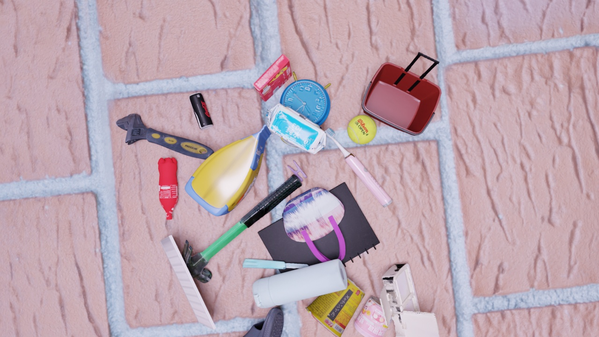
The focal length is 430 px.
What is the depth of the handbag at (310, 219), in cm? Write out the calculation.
Opposite edges: (320, 187), (320, 262)
True size ≈ 16.5 cm
Size in pixels = 262 − 187 = 75 px
Distance from the camera = focal length × true size ÷ size in pixels = 430 × 16.5 ÷ 75 = 94.6 cm
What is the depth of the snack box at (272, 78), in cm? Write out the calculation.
Opposite edges: (289, 60), (258, 92)
True size ≈ 9.7 cm
Size in pixels = √((289 − 258)² + (92 − 60)²) = 45 px
Distance from the camera = focal length × true size ÷ size in pixels = 430 × 9.7 ÷ 45 = 92.7 cm
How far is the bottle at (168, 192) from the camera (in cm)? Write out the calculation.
Opposite edges: (167, 157), (169, 219)
True size ≈ 14.2 cm
Size in pixels = √((169 − 167)² + (219 − 157)²) = 62 px
Distance from the camera = focal length × true size ÷ size in pixels = 430 × 14.2 ÷ 62 = 98.5 cm
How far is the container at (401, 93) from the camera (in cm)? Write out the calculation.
Opposite edges: (423, 54), (389, 126)
True size ≈ 16.6 cm
Size in pixels = √((423 − 389)² + (126 − 54)²) = 80 px
Distance from the camera = focal length × true size ÷ size in pixels = 430 × 16.6 ÷ 80 = 89.2 cm
